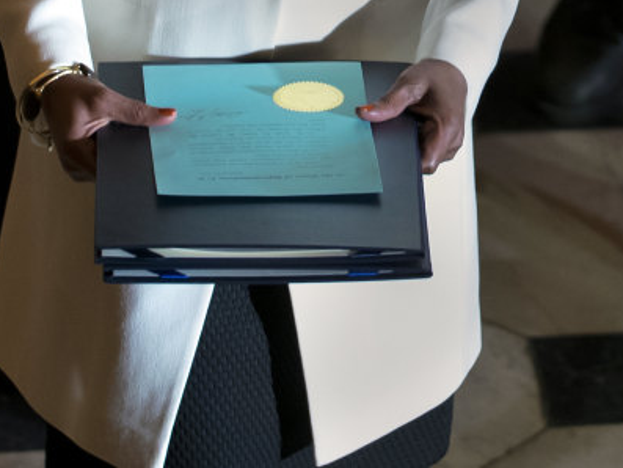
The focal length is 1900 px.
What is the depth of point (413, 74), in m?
1.86
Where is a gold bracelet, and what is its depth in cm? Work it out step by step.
Location: (33, 99)
Edges: (24, 129), (72, 63)
Span in the image = √((72 - 24)² + (129 - 63)²) = 82 px
Physical span ≈ 8.1 cm
Distance from the camera = focal length · physical span / span in the image = 1900 · 8.1 / 82 = 187.7 cm
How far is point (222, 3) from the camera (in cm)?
194.2
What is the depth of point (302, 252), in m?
1.75
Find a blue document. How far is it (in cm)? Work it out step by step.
Location: (262, 131)
Edges: (153, 127), (372, 140)
Span in the image = √((372 - 153)² + (140 - 127)²) = 219 px
Physical span ≈ 20.7 cm
Distance from the camera = focal length · physical span / span in the image = 1900 · 20.7 / 219 = 179.6 cm
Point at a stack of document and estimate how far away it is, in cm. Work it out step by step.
Location: (261, 178)
Edges: (98, 175), (421, 181)
Span in the image = √((421 - 98)² + (181 - 175)²) = 323 px
Physical span ≈ 29.8 cm
Distance from the camera = focal length · physical span / span in the image = 1900 · 29.8 / 323 = 175.3 cm
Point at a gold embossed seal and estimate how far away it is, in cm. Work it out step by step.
Location: (308, 96)
Edges: (273, 96), (344, 96)
Span in the image = 344 - 273 = 71 px
Physical span ≈ 6.8 cm
Distance from the camera = focal length · physical span / span in the image = 1900 · 6.8 / 71 = 182.0 cm
